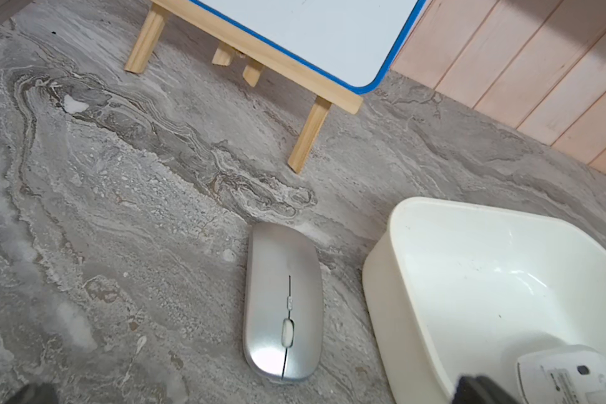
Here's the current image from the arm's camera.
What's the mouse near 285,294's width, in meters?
Approximately 0.054 meters
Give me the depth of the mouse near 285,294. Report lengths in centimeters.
Approximately 28.1 centimeters
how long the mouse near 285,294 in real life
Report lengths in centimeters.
Approximately 10.1 centimeters
